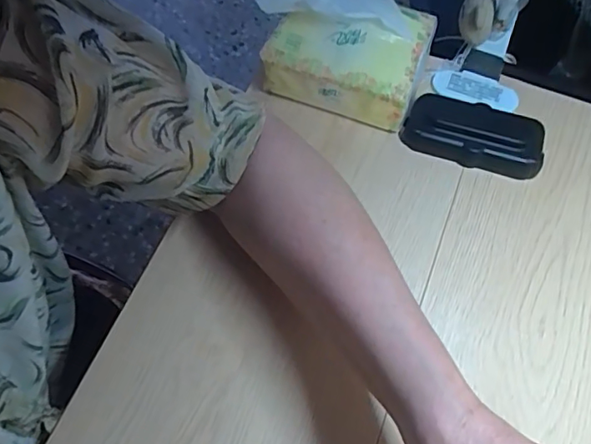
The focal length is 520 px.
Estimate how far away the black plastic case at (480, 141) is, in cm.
42.3
